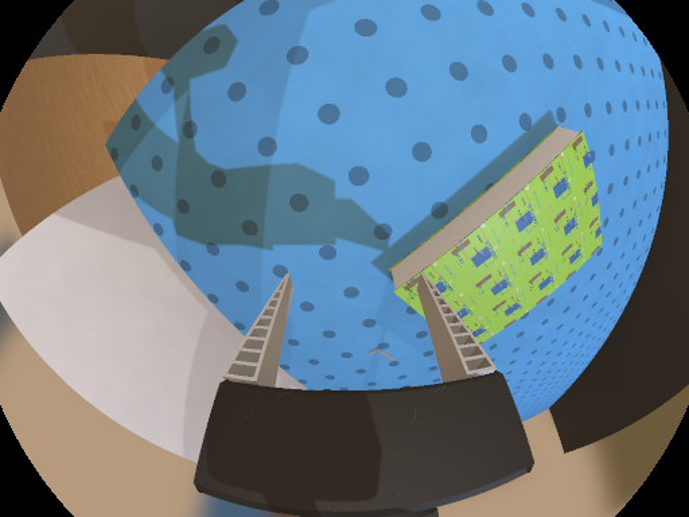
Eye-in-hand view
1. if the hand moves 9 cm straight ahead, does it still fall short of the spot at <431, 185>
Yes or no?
No
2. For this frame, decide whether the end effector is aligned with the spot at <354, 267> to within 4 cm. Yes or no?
Yes
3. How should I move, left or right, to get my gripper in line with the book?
Right
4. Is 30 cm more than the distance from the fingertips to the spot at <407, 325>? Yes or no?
Yes
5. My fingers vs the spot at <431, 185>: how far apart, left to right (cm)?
Right 6.4 cm
